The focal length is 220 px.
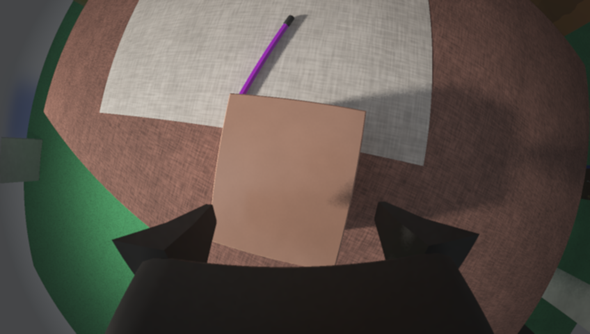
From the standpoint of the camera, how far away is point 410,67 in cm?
18.3

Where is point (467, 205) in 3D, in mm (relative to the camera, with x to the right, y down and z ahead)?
(183, 41, 178)

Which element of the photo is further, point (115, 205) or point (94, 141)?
point (115, 205)

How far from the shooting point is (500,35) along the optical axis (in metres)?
0.159

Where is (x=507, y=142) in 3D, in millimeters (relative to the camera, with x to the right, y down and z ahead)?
(248, -29, 167)

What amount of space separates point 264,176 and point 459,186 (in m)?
0.195

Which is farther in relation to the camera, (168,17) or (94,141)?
(94,141)

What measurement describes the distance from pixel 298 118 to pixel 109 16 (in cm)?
49.5

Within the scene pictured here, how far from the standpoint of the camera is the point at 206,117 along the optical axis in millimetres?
215

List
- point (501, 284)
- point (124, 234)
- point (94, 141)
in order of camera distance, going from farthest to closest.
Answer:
point (124, 234) → point (94, 141) → point (501, 284)

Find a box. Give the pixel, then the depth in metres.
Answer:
(286, 177), 0.121 metres

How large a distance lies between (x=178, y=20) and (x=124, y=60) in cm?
11.2

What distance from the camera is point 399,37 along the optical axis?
0.602ft

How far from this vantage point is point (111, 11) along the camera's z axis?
0.827 feet

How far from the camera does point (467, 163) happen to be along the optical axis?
0.177 meters

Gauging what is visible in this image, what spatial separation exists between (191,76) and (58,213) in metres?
2.800

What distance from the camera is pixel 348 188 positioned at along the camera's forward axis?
0.381 ft

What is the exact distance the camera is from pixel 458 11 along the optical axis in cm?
16.9

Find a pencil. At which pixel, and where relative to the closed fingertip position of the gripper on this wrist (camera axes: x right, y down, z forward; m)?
(266, 54), offset (-0.029, -0.135, 0.096)
